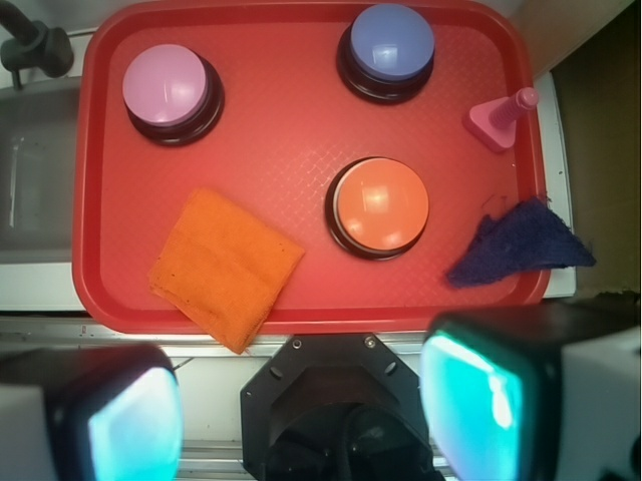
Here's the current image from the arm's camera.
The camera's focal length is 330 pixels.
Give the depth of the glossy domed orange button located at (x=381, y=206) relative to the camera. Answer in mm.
Roughly 255 millimetres.
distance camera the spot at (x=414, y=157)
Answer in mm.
Looks like 292 millimetres.
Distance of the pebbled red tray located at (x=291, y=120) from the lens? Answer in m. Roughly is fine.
It's about 0.29 metres away.
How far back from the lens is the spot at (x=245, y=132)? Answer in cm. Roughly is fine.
29 centimetres or so.
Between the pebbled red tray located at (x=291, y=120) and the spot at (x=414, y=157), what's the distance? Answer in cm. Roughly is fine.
About 11 centimetres apart.
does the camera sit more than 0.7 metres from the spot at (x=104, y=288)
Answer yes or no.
No.
